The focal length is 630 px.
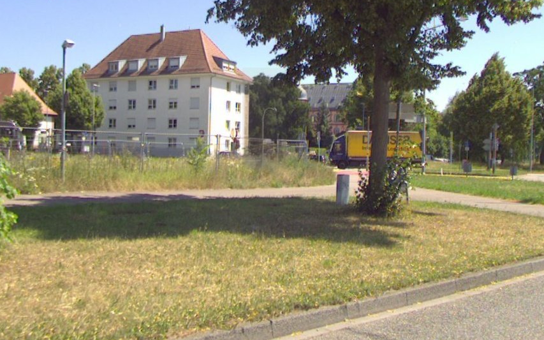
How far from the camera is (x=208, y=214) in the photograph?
13692mm

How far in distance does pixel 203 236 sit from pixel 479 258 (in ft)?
13.1

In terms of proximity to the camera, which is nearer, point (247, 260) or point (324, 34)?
point (247, 260)

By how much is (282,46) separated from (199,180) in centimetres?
920

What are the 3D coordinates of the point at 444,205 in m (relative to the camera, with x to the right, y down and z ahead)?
(4.75, 0.94, 18.07)

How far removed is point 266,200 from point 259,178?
8.73 metres

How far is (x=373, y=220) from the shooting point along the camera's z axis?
44.0 ft

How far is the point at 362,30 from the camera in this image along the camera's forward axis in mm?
13881

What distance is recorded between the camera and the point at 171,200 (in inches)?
641

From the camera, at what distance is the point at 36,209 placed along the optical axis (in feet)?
43.9

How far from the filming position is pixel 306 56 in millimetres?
16635

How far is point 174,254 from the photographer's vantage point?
831cm

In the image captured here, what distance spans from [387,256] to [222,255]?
2.17 metres

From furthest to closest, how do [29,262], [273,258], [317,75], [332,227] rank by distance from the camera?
[317,75] → [332,227] → [273,258] → [29,262]

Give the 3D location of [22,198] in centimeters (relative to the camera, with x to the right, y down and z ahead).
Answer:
(-663, 72, 1636)

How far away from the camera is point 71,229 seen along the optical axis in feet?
34.8

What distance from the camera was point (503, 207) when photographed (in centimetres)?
1887

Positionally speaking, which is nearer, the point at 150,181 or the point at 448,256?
the point at 448,256

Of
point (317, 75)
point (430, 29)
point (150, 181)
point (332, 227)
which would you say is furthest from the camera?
point (150, 181)

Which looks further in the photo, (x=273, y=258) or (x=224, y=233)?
(x=224, y=233)

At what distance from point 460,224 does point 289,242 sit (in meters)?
5.32

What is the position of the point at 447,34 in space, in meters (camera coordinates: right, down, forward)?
(3.98, -2.98, 14.84)

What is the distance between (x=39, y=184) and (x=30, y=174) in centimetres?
40
